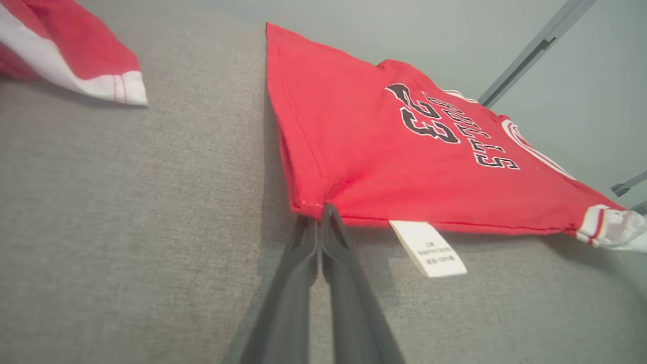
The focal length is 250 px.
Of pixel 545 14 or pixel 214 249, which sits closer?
pixel 214 249

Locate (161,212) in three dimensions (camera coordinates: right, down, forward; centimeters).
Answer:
(-8.4, 0.9, 12.8)

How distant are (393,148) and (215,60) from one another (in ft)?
0.580

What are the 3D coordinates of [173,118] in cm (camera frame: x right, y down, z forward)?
(-10.0, -5.1, 16.4)

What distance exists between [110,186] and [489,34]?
83.4cm

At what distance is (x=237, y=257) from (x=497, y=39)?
0.829 meters

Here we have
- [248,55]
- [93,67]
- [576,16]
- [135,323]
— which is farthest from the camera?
[576,16]

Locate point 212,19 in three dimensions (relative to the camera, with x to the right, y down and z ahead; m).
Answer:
(-0.125, -0.200, 0.276)

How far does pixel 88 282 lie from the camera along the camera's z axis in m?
0.103

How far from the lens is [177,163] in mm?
146

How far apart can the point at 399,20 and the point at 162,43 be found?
584 millimetres

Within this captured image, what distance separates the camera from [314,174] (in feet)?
0.396

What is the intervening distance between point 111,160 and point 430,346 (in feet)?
0.692

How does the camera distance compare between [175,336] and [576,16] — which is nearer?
[175,336]

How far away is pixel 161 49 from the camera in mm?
204

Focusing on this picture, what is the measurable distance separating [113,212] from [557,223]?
0.331m

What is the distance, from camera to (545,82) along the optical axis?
28.04 inches

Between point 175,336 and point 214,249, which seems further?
point 214,249

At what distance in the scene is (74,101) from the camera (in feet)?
0.476

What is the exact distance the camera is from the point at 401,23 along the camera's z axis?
1.959 ft

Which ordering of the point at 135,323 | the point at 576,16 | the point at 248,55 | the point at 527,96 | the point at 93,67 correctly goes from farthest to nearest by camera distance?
the point at 527,96
the point at 576,16
the point at 248,55
the point at 93,67
the point at 135,323

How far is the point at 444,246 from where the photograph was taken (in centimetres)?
12.0

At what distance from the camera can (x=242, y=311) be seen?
119 mm
